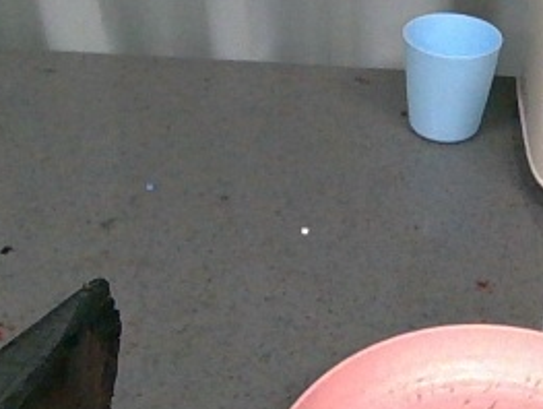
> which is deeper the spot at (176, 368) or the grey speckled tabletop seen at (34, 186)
the grey speckled tabletop seen at (34, 186)
